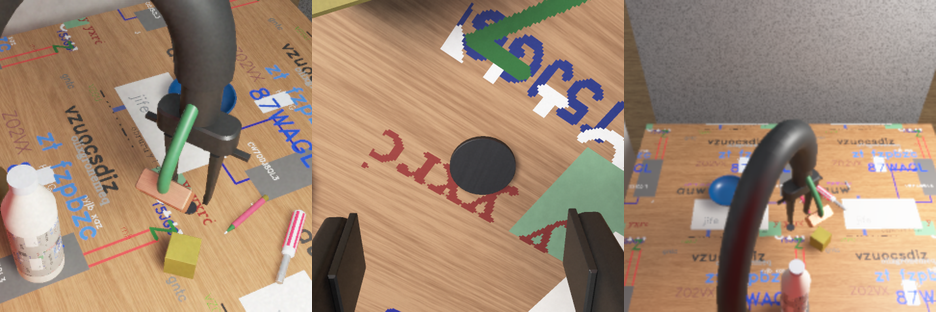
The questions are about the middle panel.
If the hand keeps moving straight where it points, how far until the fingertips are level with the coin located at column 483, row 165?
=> about 5.8 cm
